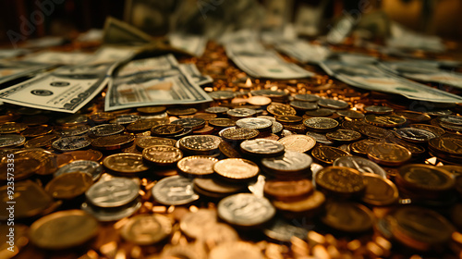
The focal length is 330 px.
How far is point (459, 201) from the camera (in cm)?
12.6
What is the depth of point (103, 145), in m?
0.17
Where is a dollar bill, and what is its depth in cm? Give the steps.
Position in the image: (152, 85)
Edges: (108, 87), (196, 83)
Size in the image = √((196 - 108)² + (87 - 83)²) = 88 px
True size ≈ 7.2 cm
Depth = focal length · true size / size in the image = 330 · 7.2 / 88 = 27.0 cm
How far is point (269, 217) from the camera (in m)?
0.11
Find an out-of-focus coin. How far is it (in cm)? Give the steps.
Position in the image: (60, 234)
Edges: (29, 235), (98, 224)
Size in the image = √((98 - 29)² + (235 - 224)²) = 70 px
True size ≈ 2.3 cm
Depth = focal length · true size / size in the image = 330 · 2.3 / 70 = 10.8 cm
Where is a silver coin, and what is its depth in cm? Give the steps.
Position in the image: (246, 210)
Edges: (218, 208), (275, 211)
Size in the image = √((275 - 218)² + (211 - 208)²) = 57 px
True size ≈ 2.0 cm
Depth = focal length · true size / size in the image = 330 · 2.0 / 57 = 11.6 cm
